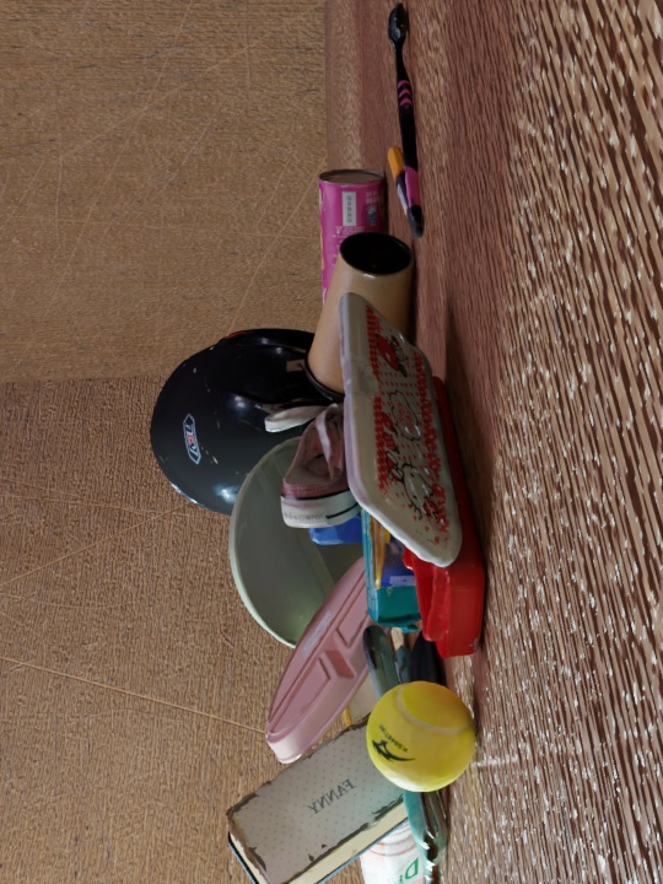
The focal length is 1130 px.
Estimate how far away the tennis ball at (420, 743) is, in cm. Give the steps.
Edges: (420, 681), (420, 792)
Real span across the line of sight ≈ 6.7 cm
Apparent span = 792 − 681 = 111 px
Depth = focal length × real span / apparent span = 1130 × 6.7 / 111 = 68.2 cm
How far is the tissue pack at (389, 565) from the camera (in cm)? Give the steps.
Edges: (370, 513), (380, 625)
Real span across the line of sight ≈ 9.1 cm
Apparent span = √((380 − 370)² + (625 − 513)²) = 112 px
Depth = focal length × real span / apparent span = 1130 × 9.1 / 112 = 91.8 cm
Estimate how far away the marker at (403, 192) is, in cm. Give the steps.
Edges: (393, 146), (422, 236)
Real span across the line of sight ≈ 7.3 cm
Apparent span = √((422 − 393)² + (236 − 146)²) = 95 px
Depth = focal length × real span / apparent span = 1130 × 7.3 / 95 = 86.8 cm
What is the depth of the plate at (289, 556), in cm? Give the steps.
Edges: (294, 438), (288, 647)
Real span across the line of sight ≈ 22.2 cm
Apparent span = √((294 − 288)² + (647 − 438)²) = 209 px
Depth = focal length × real span / apparent span = 1130 × 22.2 / 209 = 120.0 cm
